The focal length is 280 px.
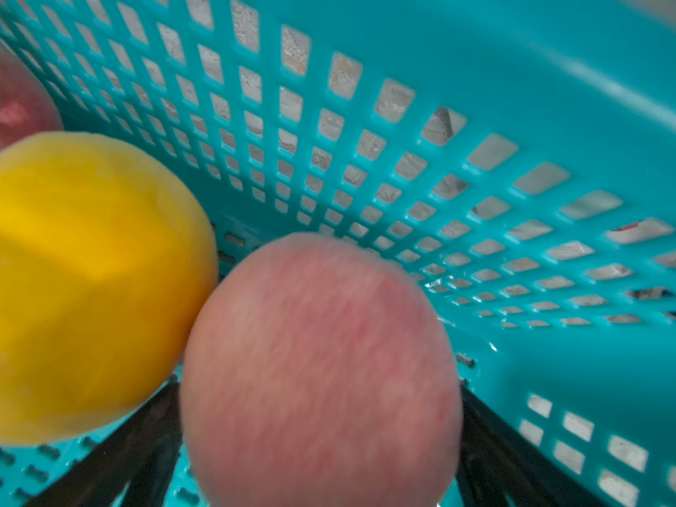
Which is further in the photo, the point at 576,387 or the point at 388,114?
the point at 576,387

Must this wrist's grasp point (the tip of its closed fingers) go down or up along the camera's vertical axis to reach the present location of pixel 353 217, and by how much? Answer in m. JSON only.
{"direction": "up", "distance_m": 0.058}

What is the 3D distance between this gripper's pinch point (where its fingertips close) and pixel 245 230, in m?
0.074

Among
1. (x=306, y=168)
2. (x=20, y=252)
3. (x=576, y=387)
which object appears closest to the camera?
(x=20, y=252)

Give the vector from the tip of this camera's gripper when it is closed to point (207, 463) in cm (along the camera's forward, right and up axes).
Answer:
(-3.4, -2.1, 0.2)

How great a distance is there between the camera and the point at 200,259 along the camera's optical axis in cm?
8.5

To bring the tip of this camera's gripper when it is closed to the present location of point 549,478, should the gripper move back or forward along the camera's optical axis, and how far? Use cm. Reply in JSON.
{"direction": "back", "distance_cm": 3.0}

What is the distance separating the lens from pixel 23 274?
0.055m

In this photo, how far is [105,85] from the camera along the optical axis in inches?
3.60

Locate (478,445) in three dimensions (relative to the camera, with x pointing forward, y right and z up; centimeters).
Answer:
(8.6, 3.9, -5.1)

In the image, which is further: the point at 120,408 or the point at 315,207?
the point at 315,207

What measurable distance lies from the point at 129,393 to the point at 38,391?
0.062 feet

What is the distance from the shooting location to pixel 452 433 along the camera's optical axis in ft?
0.234

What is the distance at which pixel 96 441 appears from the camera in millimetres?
116

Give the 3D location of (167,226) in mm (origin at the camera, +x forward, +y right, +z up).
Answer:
(76, -48, 7)

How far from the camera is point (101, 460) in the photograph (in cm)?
6.2

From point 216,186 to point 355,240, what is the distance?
0.221 feet

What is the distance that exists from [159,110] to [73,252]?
0.055 metres

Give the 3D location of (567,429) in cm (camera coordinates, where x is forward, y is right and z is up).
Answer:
(11.6, 8.5, -6.1)

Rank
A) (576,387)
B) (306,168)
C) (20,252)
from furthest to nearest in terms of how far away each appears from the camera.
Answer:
(576,387)
(306,168)
(20,252)

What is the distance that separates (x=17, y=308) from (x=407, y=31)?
0.295ft

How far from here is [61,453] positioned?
0.113 metres

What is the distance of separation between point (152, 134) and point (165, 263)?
0.066 m

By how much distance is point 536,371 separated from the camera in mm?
130

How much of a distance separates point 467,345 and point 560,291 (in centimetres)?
5.8

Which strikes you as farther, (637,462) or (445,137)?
(637,462)

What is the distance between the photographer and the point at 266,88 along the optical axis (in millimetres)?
65
